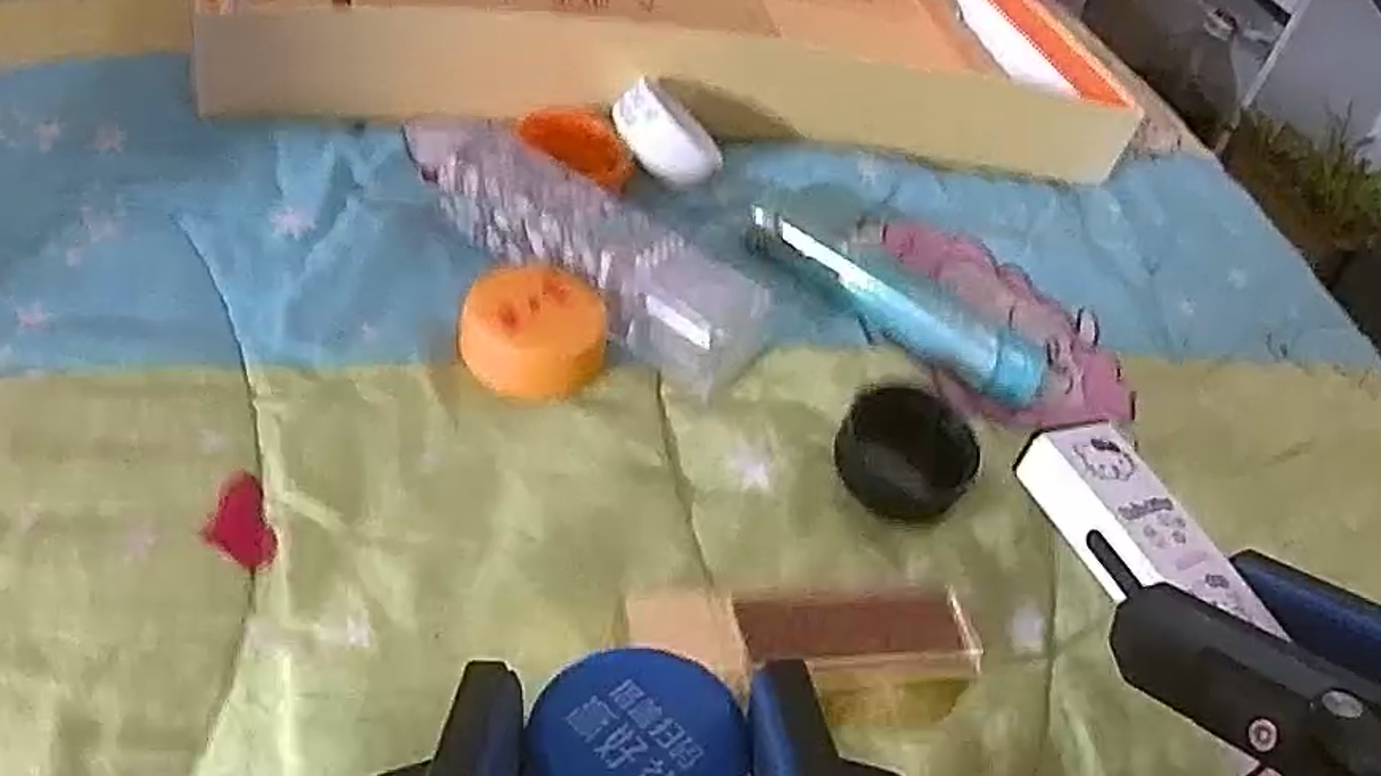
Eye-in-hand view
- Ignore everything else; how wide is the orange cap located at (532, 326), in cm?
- 3.0 cm
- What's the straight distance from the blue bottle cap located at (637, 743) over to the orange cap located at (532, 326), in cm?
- 10.0 cm
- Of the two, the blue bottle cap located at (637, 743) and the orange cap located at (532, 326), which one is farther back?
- The orange cap
